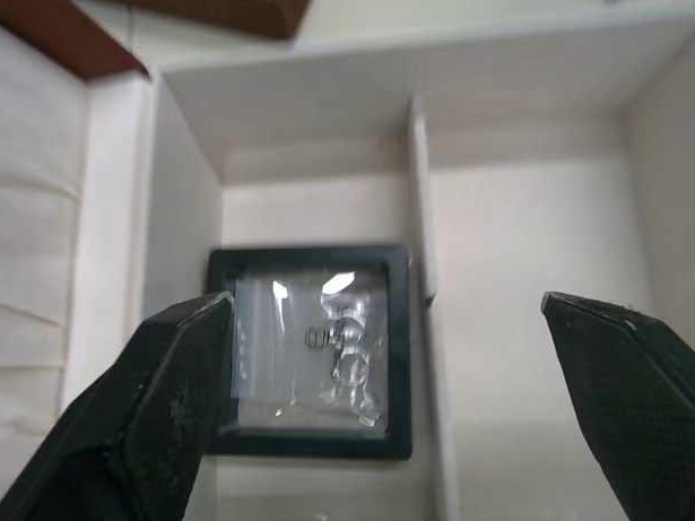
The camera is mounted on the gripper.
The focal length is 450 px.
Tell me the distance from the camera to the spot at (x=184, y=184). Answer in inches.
Approximately 5.7 inches.
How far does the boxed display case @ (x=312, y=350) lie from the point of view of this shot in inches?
Approximately 6.0 inches.
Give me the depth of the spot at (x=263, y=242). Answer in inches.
Approximately 6.8 inches.
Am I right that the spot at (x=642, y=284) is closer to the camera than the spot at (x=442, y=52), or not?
No.
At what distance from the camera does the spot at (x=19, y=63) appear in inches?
Approximately 4.6 inches.
